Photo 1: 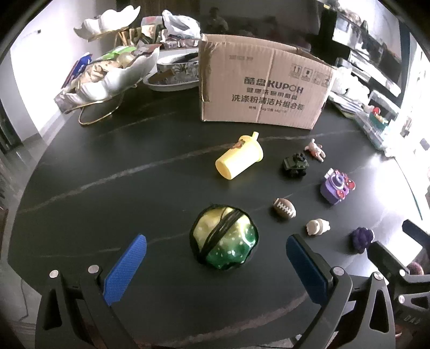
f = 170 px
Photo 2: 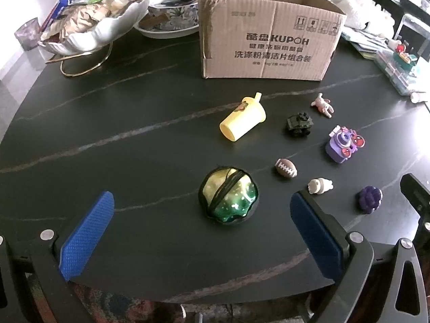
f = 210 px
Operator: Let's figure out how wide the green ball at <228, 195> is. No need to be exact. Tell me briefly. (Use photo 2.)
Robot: It measures about 57 mm.
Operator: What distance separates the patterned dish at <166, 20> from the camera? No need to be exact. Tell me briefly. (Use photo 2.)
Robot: Estimated at 434 mm.
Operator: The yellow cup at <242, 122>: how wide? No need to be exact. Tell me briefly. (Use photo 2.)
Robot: It measures about 35 mm.
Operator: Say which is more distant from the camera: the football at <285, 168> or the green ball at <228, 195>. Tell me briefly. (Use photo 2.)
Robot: The farther one is the football.
